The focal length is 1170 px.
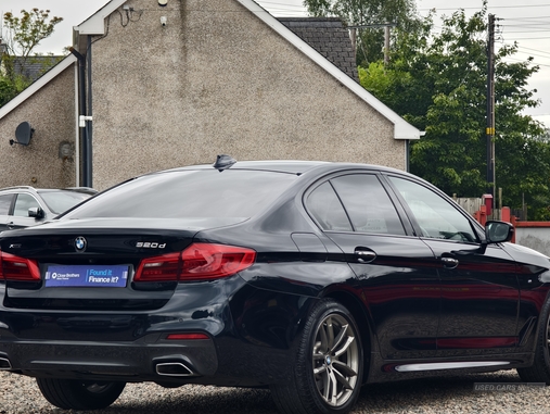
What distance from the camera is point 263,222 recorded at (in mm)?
6224

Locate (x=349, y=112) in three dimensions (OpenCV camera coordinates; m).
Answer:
(2.01, -2.54, 31.36)

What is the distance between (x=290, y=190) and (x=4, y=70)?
67.2m

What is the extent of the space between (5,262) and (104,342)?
83cm

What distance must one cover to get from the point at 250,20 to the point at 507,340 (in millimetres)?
23832

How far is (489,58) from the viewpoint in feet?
138

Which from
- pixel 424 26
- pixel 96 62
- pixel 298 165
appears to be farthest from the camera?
pixel 424 26

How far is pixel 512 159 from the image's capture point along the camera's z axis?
51.3 metres

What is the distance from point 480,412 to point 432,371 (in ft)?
1.38

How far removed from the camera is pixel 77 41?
101 feet

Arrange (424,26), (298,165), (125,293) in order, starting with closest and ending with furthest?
(125,293)
(298,165)
(424,26)

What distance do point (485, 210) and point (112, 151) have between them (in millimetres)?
10586

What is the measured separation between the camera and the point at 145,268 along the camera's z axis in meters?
5.89

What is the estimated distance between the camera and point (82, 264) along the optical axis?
607 centimetres

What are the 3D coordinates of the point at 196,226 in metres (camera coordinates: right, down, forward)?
(-0.40, 0.10, 5.99)

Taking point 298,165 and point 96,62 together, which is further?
point 96,62

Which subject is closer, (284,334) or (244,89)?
(284,334)

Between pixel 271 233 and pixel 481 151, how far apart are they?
45.9m

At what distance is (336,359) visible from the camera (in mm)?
6445

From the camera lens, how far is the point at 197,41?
3105 centimetres

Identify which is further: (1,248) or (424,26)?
(424,26)

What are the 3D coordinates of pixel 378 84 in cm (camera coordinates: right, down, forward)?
(496, -590, 5612)

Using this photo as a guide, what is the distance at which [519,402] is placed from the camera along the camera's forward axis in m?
7.38
